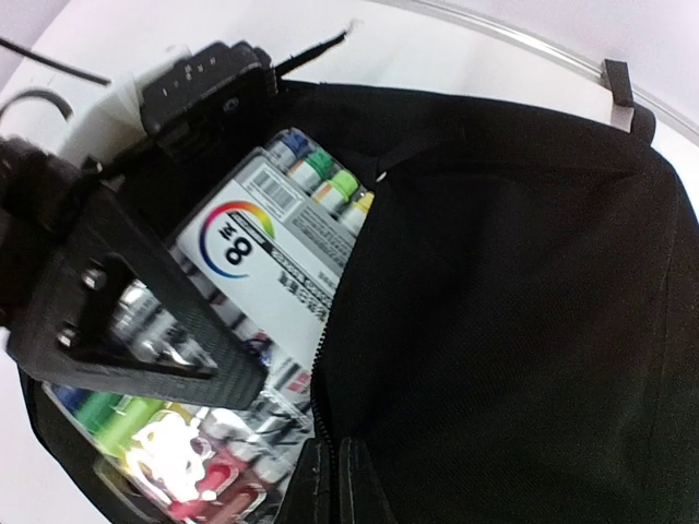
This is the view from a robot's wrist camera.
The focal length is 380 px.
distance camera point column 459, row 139 ~19.3 centimetres
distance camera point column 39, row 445 ~25.2 centimetres
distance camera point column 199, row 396 ~11.0 centimetres
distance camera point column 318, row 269 ~13.5 centimetres
